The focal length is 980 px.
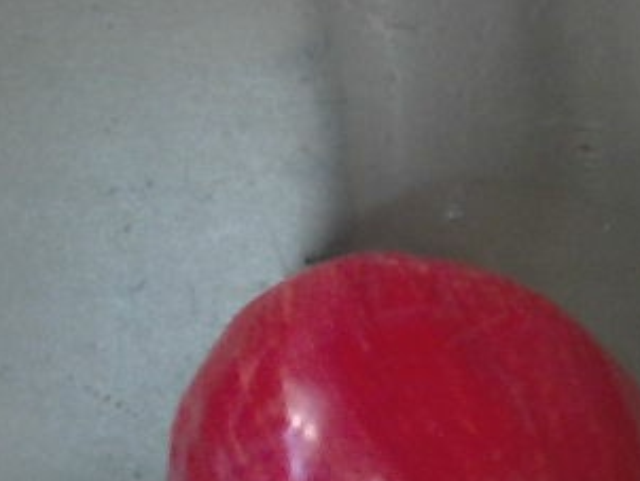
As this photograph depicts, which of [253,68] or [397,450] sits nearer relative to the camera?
[397,450]

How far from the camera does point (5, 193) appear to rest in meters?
0.19

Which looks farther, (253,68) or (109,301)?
(109,301)

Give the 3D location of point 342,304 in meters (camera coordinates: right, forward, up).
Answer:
(0.003, 0.143, -0.009)

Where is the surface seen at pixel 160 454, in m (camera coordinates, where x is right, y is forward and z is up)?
(-0.032, 0.203, -0.043)

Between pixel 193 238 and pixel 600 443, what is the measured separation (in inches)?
3.42

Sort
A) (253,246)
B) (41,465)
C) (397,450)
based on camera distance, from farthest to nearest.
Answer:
(41,465) → (253,246) → (397,450)

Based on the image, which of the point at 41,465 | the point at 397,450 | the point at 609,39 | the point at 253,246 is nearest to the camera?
the point at 397,450

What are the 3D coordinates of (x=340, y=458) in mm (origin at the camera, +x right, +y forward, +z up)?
(3, 128, -28)

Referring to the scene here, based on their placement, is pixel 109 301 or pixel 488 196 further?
pixel 109 301

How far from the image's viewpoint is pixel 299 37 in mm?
172

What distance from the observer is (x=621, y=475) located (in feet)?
0.44

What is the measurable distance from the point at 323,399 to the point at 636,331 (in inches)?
2.79

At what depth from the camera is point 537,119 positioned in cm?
16.7

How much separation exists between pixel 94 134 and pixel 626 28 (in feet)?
0.32

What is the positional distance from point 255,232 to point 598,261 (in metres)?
0.06

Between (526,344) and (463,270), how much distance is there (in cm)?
1.9

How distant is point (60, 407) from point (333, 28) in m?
0.10

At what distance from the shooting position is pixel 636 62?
0.16m

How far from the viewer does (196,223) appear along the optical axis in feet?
0.61

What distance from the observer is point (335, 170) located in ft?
0.58

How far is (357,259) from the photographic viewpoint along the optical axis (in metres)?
0.15

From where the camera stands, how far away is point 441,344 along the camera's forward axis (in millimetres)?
136
